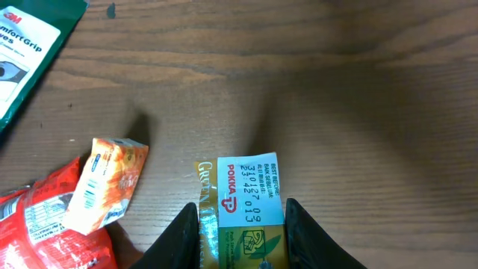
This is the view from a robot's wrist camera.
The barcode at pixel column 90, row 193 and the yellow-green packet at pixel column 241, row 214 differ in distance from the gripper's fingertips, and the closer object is the yellow-green packet.
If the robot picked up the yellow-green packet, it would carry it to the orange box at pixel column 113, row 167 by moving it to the left in the frame.
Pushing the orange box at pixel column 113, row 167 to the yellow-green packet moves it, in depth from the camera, closer
